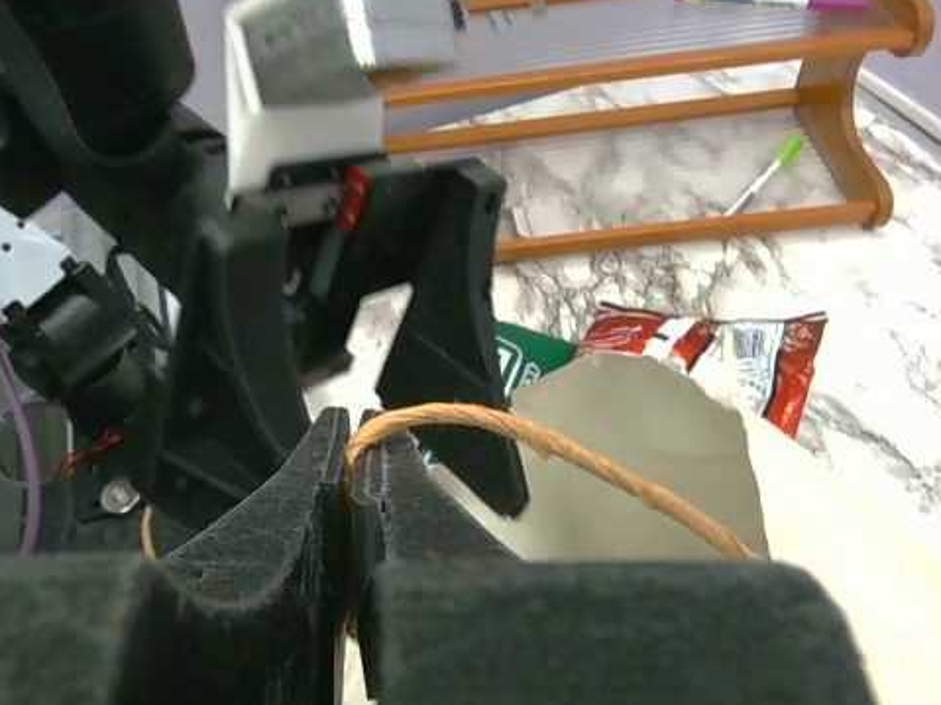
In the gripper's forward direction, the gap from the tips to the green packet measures twenty-six centimetres.
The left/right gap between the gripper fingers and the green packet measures eleven centimetres to the right.
